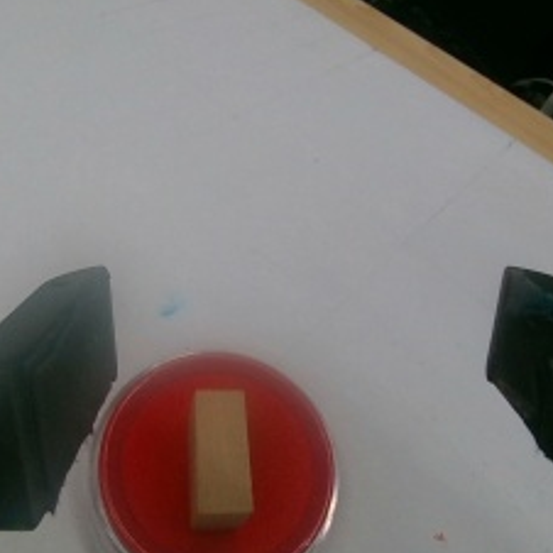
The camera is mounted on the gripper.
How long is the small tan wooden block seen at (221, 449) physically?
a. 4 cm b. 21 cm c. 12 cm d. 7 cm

a.

